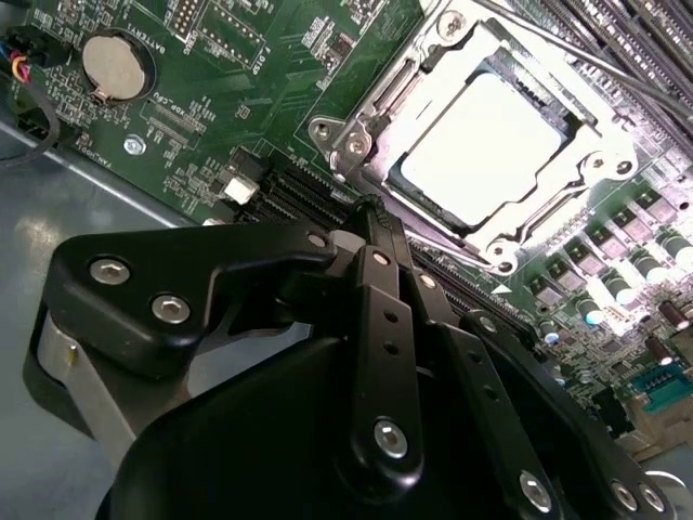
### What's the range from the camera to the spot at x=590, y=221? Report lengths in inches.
Roughly 6.6 inches.

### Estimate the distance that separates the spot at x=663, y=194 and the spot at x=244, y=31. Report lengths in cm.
Roughly 16.1 centimetres.

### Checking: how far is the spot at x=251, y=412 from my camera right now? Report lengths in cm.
Roughly 6.8 centimetres.

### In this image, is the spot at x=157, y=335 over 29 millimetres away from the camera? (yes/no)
Yes.

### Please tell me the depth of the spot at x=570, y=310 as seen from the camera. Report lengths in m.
Roughly 0.193 metres.

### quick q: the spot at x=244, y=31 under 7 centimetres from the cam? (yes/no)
No.

